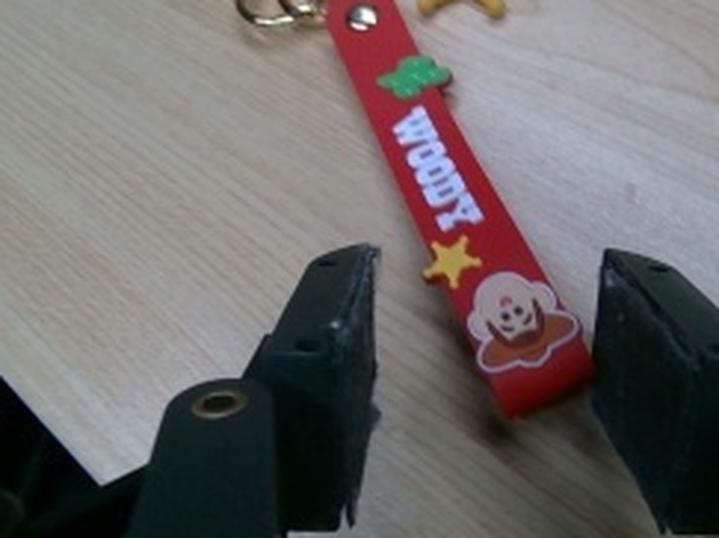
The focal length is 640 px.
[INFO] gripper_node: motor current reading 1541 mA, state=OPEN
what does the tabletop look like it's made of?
It looks like light wood or a wood-effect laminate.

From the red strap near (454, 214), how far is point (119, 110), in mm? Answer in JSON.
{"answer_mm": 96}

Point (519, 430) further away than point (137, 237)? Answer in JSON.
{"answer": false}

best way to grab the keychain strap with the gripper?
pinch gently across its width

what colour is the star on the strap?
yellow

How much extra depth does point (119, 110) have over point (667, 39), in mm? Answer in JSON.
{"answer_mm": 39}

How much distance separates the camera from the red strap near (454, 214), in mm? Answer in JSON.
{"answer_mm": 116}

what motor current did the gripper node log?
The gripper node logged a motor current of 1541 mA.

